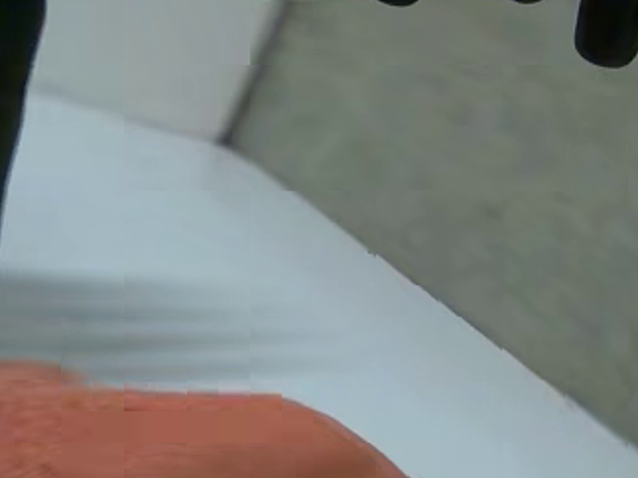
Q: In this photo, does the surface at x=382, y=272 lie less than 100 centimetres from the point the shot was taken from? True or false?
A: true
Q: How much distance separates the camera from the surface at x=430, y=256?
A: Roughly 75.7 centimetres.
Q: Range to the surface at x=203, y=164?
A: It's about 81.3 centimetres away.
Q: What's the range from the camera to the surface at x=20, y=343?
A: About 37.5 centimetres from the camera.
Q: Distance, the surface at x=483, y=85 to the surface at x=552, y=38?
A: About 7.6 centimetres.
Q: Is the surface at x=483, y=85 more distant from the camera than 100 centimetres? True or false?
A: false
